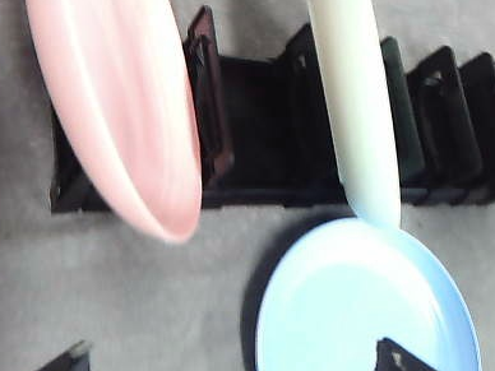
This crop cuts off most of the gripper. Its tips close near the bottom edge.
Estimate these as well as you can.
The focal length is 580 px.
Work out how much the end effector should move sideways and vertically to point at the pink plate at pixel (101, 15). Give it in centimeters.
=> Approximately 7.3 cm to the left and 6.4 cm up.
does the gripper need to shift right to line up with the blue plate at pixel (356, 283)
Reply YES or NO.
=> YES
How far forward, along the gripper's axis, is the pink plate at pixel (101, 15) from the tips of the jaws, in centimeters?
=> Approximately 22.7 cm.
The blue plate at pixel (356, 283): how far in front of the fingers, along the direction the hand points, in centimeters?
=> 29.9 cm more.
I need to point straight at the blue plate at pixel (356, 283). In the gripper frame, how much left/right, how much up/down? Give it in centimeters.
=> In the gripper's frame, pointing the fingers straight at the blue plate at pixel (356, 283) calls for a shift of 9.4 cm to the right and 13.3 cm down.
